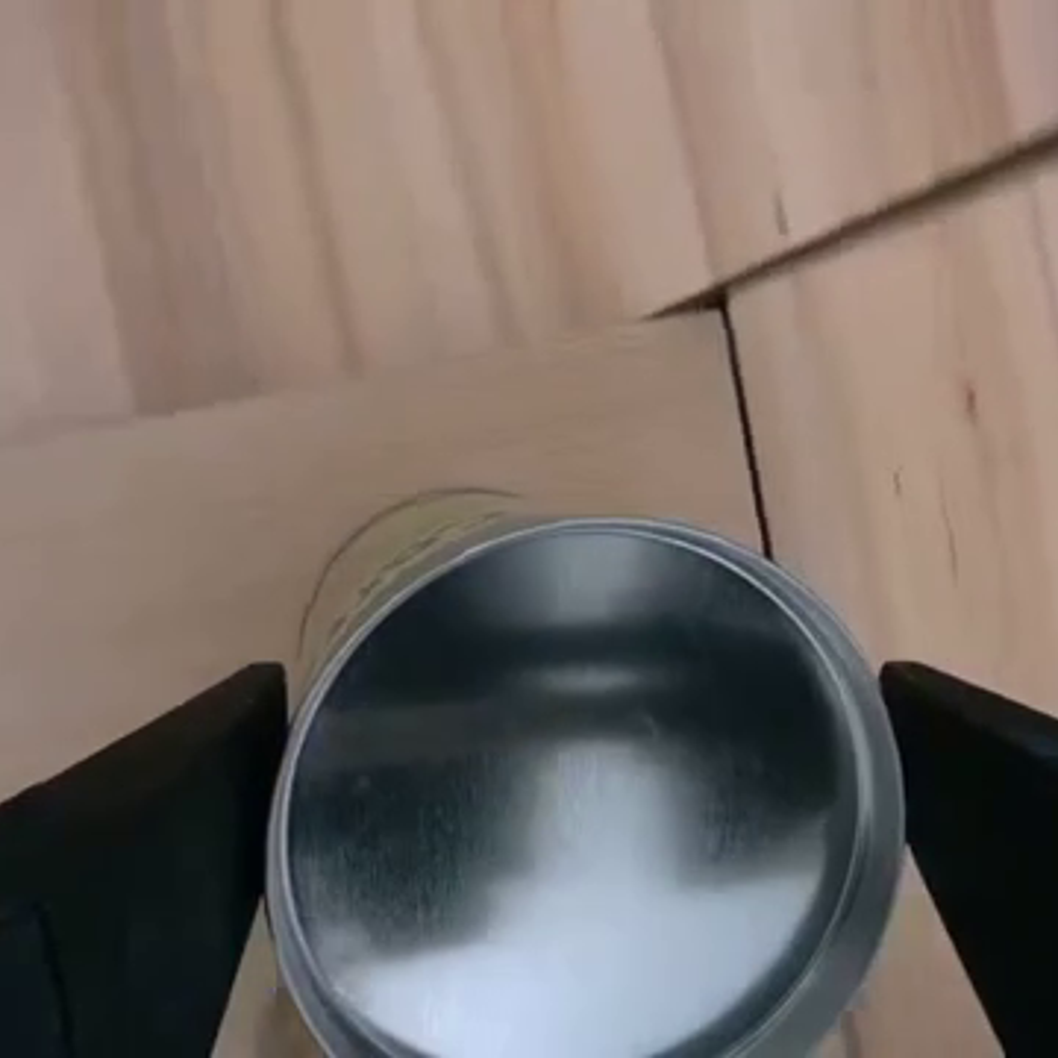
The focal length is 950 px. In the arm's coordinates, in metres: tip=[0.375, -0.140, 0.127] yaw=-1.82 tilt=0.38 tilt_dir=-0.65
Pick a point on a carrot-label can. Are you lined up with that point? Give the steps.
Carrot-label can: pixel (571, 824)
Where the gripper would land: (596, 698)
Error right in the image ≈ -0.004 m
Error up in the image ≈ -0.012 m
Image right, in the arm's axes = (cos(yaw), sin(yaw)) = (cos(-1.82), sin(-1.82)) = (-0.247, -0.969)
Image up, in the arm's axes = (-sin(yaw), cos(yaw)) = (0.969, -0.247)
Move = error right × image right + error up × image up = -0.004 × (-0.247, -0.969) + (-0.012) × (0.969, -0.247) = (-0.011, 0.007) m
Target = tip + move = (0.375, -0.140) + (-0.011, 0.007) = (0.364, -0.133) m
Distance to move = √((-0.011)² + 0.007²) = 0.013 m
Lined up (within 0.02 m)? 0.013 < 0.02, so yes
